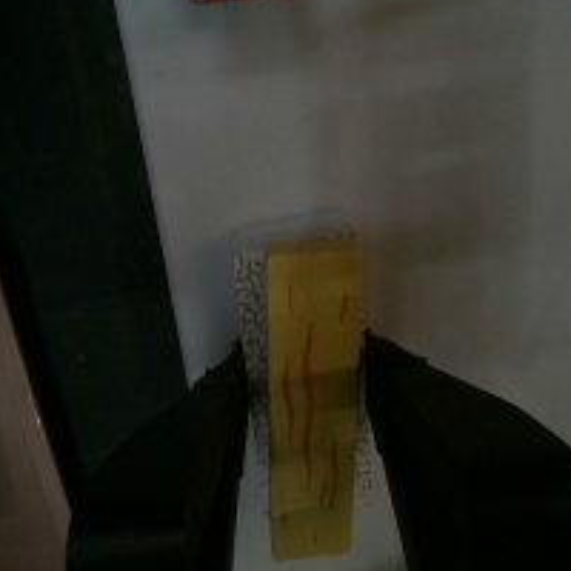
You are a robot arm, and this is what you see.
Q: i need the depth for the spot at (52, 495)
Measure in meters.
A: 0.167 meters
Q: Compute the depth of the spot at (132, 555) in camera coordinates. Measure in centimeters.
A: 6.9 centimeters
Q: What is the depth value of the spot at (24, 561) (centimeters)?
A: 18.2 centimeters
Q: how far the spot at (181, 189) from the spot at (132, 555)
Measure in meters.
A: 0.084 meters
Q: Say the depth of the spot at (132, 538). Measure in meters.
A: 0.070 meters
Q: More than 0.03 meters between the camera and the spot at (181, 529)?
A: yes
